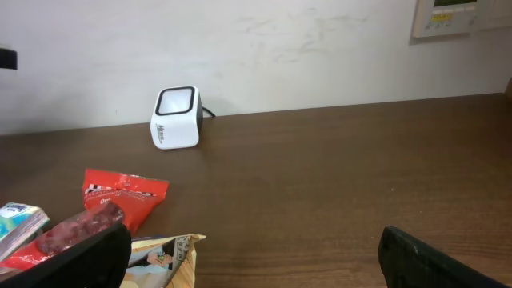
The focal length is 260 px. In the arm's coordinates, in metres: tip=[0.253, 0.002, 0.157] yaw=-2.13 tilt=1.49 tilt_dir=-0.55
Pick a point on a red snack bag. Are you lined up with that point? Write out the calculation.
Red snack bag: pixel (136, 192)
Going straight down, the gripper lands: below the image
Gap right in the image ≈ -0.175 m
Gap up in the image ≈ 0.208 m
Image right, in the arm's axes = (cos(yaw), sin(yaw)) = (cos(-2.13), sin(-2.13)) = (-0.531, -0.848)
Image up, in the arm's axes = (-sin(yaw), cos(yaw)) = (0.848, -0.531)
Move = gap right × image right + gap up × image up = -0.175 × (-0.531, -0.848) + 0.208 × (0.848, -0.531) = (0.269, 0.038) m
New position = tip + move = (0.253, 0.002) + (0.269, 0.038) = (0.522, 0.040) m
Length of the move = √(0.269² + 0.038²) = 0.272 m
Lined up (within 0.02 m)? 0.272 ≥ 0.02, so no
